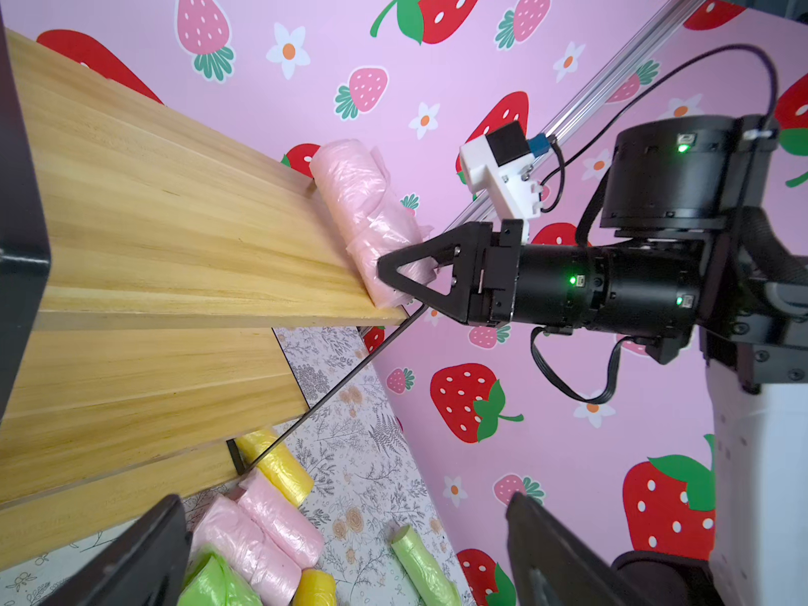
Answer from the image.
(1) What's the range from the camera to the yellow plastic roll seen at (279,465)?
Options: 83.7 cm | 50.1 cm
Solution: 50.1 cm
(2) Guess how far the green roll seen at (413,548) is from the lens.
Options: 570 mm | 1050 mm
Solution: 570 mm
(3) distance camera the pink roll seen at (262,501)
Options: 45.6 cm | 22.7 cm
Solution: 45.6 cm
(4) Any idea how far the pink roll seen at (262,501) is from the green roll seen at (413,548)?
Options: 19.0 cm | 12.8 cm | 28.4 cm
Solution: 28.4 cm
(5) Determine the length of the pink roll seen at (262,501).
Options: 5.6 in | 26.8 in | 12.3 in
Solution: 5.6 in
